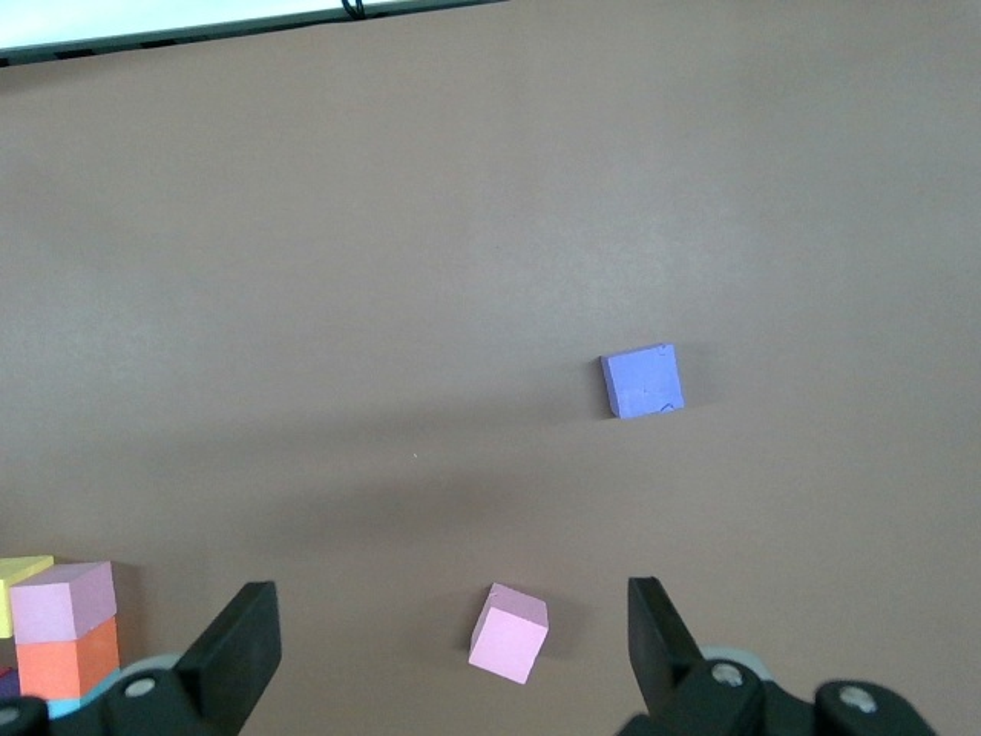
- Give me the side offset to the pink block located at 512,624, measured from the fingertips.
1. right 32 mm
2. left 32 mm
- 1
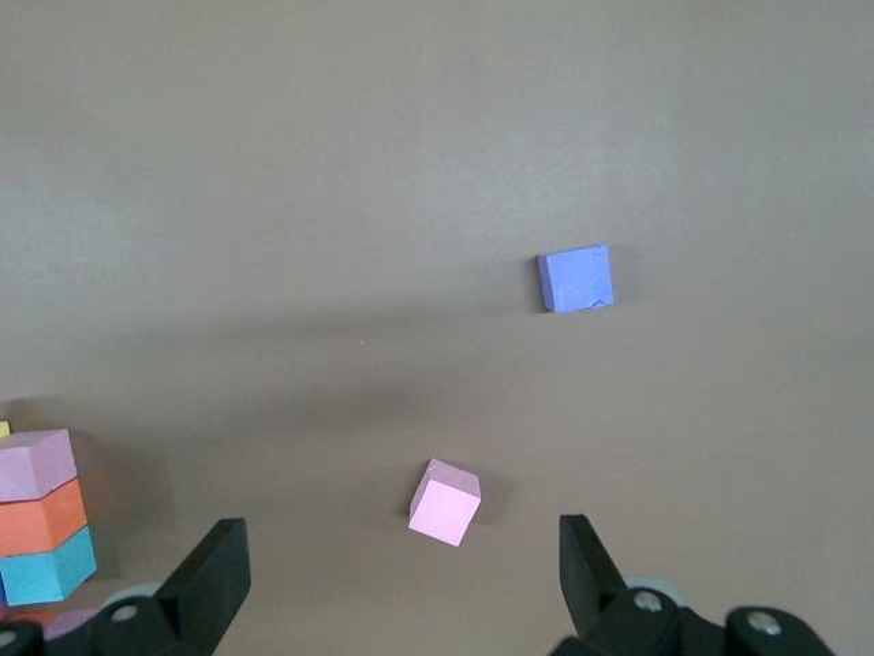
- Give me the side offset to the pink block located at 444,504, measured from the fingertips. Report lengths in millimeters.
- Right 19 mm
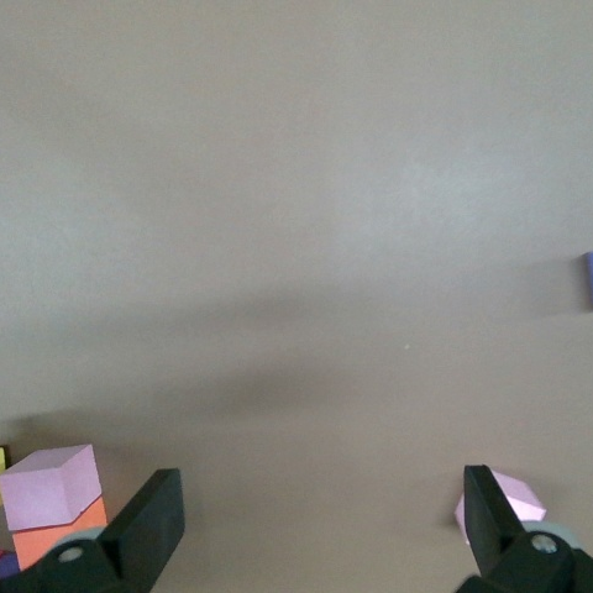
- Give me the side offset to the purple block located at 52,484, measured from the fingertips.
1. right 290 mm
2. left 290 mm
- 2
